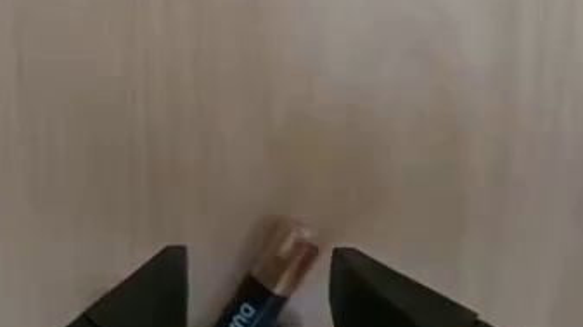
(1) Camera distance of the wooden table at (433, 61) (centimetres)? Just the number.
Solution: 11.5
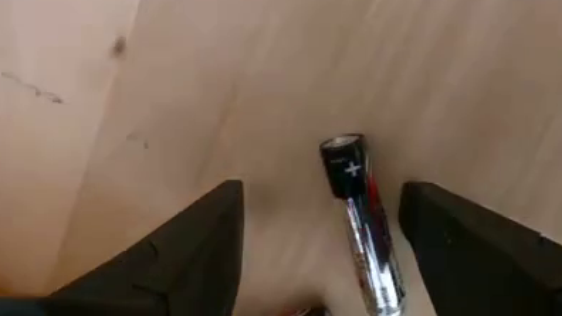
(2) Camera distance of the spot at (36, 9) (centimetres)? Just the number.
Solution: 10.1
